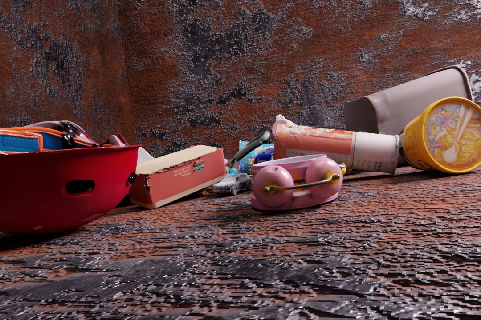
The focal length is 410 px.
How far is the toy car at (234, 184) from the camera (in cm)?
73.7
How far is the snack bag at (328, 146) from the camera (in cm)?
94.0
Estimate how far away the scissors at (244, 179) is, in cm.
85.0
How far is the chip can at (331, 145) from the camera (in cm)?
72.9
